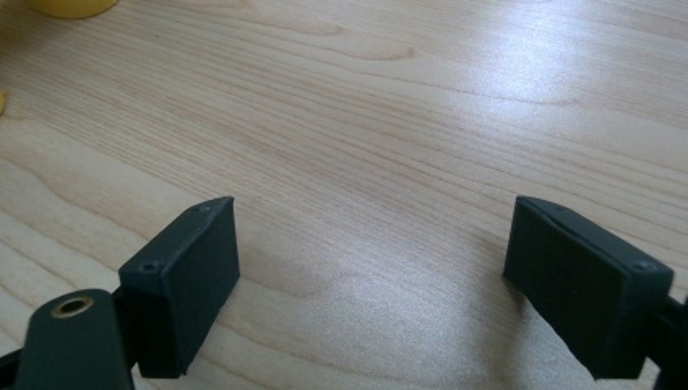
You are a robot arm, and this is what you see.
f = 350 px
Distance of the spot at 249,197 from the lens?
Somewhere near 11.6 centimetres.
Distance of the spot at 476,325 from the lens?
Somewhere near 9.6 centimetres.
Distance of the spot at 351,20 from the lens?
Somewhere near 15.9 centimetres.
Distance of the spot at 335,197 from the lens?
Somewhere near 11.6 centimetres.
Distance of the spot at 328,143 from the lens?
Somewhere near 12.6 centimetres.
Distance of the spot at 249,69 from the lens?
Somewhere near 14.5 centimetres.
